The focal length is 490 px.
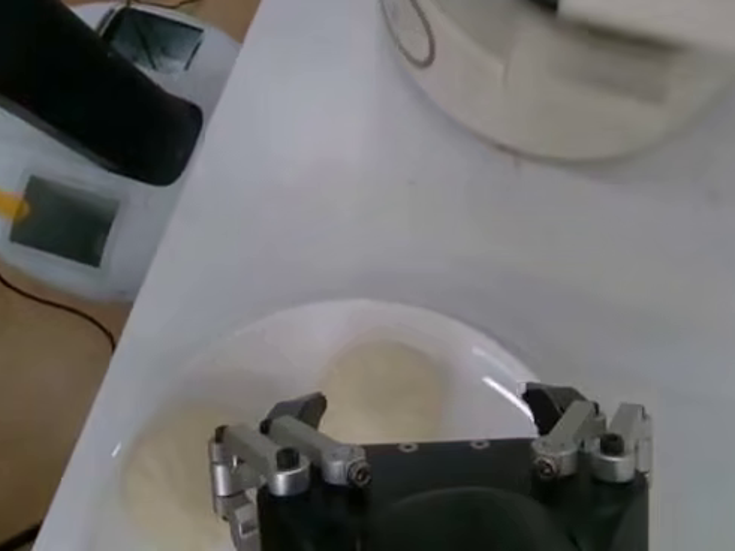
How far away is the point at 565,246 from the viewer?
14.27 inches

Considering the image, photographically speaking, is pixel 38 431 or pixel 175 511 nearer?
pixel 175 511

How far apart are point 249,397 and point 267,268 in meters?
0.088

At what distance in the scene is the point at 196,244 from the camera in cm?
34.9

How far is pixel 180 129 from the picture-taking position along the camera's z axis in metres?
0.896

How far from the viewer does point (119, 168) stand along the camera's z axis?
85.1cm

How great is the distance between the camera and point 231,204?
35.8cm

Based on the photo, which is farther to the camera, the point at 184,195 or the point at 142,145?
the point at 142,145

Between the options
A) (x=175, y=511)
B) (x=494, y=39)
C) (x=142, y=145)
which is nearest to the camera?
(x=494, y=39)

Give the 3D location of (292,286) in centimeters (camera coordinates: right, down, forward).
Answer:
(-5.1, 0.8, 34.7)

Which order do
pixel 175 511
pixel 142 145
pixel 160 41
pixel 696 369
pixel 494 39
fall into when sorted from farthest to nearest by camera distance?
pixel 160 41 > pixel 142 145 > pixel 696 369 > pixel 175 511 > pixel 494 39

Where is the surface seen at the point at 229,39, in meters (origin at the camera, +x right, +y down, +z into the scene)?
(-0.271, -0.466, 1.001)

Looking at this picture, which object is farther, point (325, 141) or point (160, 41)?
point (160, 41)

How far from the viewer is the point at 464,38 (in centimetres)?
29.8

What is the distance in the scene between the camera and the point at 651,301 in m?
0.354

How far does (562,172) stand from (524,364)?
15.3 centimetres

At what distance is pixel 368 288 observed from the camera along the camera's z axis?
34.9 cm

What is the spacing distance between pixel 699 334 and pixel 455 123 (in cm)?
24.4

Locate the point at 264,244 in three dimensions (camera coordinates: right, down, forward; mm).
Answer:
(-72, -21, 352)

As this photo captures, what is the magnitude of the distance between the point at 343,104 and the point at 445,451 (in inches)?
11.64

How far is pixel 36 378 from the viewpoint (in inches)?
39.77

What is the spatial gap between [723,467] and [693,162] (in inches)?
9.26

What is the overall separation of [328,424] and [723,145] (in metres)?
0.385
